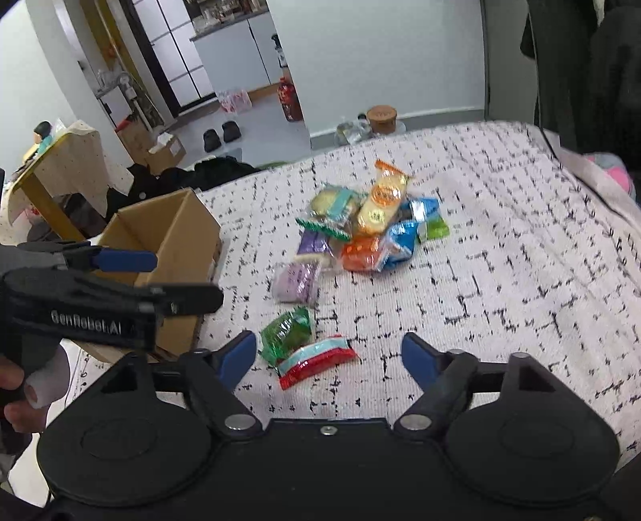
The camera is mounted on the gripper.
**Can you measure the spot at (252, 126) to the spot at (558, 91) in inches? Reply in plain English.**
The distance from the spot at (252, 126) to the spot at (558, 91) is 75.2 inches.

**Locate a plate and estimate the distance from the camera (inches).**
I can't tell, because I don't see any plate.

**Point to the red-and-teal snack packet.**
(317, 361)

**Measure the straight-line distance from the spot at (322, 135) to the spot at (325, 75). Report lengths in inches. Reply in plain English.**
The segment joining the spot at (322, 135) and the spot at (325, 75) has a length of 12.2 inches.

